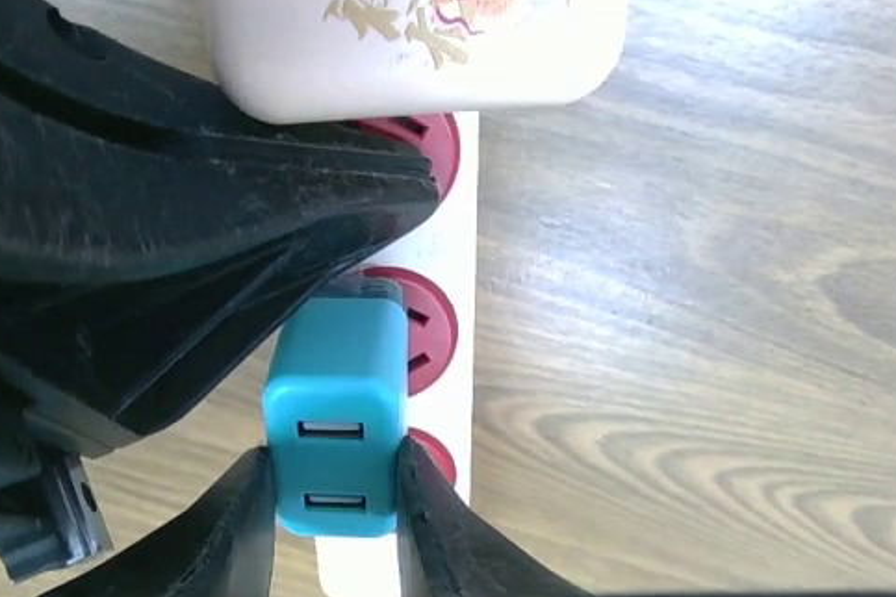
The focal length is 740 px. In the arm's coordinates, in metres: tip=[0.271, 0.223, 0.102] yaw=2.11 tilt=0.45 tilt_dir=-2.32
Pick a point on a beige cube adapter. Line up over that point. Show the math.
Beige cube adapter: pixel (414, 12)
Going straight down, the gripper lands at: (335, 464)
Error right in the picture ≈ 0.017 m
Error up in the picture ≈ 0.082 m
Picture right, in the arm's axes = (cos(yaw), sin(yaw)) = (cos(2.11), sin(2.11)) = (-0.513, 0.858)
Picture up, in the arm's axes = (-sin(yaw), cos(yaw)) = (-0.858, -0.513)
Move = error right * picture right + error up * picture up = 0.017 * (-0.513, 0.858) + 0.082 * (-0.858, -0.513) = (-0.079, -0.027) m
New position = tip + move = (0.271, 0.223) + (-0.079, -0.027) = (0.192, 0.196) m
Distance to move = sqrt((-0.079)^2 + (-0.027)^2) = 0.083 m
Lined up before the move (within 0.02 m)? 0.083 >= 0.02, so no
